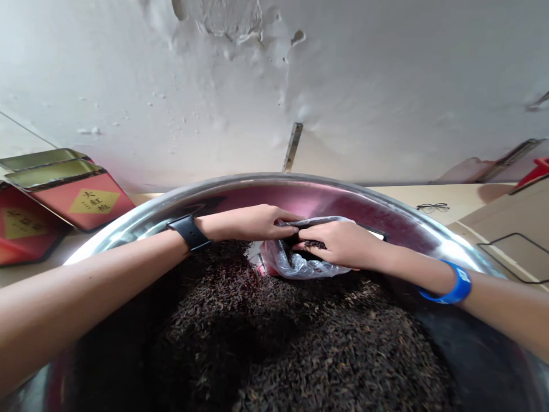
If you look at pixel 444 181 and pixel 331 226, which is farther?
pixel 444 181

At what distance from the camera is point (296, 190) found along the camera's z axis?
1.512 ft

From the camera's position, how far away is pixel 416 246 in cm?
36.0

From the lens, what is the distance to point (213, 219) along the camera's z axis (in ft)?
0.729

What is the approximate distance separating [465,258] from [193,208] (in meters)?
0.503

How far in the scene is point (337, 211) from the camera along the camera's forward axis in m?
0.482

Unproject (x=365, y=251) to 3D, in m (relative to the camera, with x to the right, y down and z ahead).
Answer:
(0.111, 0.074, 0.217)

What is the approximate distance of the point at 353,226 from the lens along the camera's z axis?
0.817 feet

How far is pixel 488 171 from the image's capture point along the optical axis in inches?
35.95

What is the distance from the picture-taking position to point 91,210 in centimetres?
42.2

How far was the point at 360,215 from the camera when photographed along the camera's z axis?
0.442 metres

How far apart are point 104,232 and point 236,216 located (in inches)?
7.54

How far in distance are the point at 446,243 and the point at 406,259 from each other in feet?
0.553

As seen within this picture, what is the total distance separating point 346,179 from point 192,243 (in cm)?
73.4

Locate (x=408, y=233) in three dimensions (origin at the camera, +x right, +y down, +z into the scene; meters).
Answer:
(0.281, 0.075, 0.369)

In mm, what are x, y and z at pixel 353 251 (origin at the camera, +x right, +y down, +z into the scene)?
(98, 74, 219)

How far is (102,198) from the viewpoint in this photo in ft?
1.391

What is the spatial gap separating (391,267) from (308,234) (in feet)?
0.359

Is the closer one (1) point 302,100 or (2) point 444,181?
(1) point 302,100

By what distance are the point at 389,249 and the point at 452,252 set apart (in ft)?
0.581

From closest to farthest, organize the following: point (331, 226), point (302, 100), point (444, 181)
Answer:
point (331, 226), point (302, 100), point (444, 181)

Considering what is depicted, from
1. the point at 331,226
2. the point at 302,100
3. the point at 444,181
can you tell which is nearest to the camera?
the point at 331,226
